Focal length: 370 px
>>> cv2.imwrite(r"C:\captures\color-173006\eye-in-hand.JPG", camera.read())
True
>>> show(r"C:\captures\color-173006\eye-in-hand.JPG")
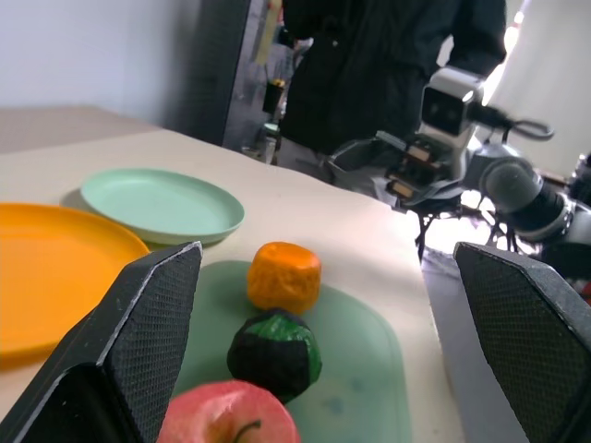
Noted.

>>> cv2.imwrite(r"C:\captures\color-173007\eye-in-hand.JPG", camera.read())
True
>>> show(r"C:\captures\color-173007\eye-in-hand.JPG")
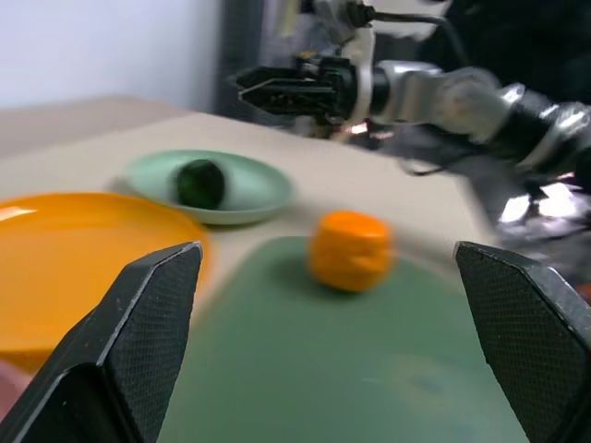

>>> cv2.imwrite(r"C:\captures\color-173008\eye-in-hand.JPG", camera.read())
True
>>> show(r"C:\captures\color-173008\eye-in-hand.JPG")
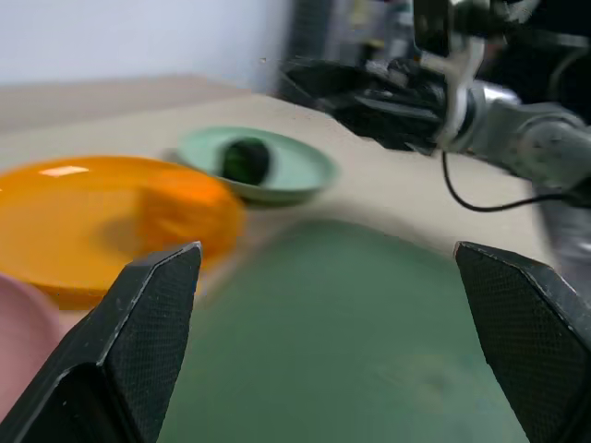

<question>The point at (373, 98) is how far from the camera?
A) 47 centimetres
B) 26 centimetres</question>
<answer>B</answer>
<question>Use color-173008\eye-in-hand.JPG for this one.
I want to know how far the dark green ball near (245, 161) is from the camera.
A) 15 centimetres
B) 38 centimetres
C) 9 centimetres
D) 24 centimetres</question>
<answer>B</answer>
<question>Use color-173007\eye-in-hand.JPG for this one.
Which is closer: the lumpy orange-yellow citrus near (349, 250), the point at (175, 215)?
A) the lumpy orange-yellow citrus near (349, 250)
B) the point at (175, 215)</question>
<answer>A</answer>
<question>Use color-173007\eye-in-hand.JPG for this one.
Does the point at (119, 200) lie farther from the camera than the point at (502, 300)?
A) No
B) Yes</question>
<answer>B</answer>
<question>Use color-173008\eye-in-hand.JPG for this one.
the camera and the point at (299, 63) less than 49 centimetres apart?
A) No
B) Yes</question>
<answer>B</answer>
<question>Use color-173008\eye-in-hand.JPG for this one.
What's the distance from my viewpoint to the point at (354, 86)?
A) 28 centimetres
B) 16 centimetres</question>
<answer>A</answer>
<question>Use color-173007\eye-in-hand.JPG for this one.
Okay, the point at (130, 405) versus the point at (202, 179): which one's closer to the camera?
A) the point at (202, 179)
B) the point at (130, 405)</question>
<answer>B</answer>
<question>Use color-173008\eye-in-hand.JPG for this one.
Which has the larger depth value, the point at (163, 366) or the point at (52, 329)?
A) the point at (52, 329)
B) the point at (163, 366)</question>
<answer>A</answer>
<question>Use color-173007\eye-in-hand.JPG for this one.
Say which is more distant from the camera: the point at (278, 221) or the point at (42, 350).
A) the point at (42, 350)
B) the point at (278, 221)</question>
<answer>B</answer>
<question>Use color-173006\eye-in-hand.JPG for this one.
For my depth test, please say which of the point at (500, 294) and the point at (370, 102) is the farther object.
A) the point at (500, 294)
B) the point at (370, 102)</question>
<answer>B</answer>
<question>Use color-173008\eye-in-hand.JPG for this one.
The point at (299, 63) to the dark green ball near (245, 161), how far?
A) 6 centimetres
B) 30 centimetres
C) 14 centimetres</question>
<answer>C</answer>
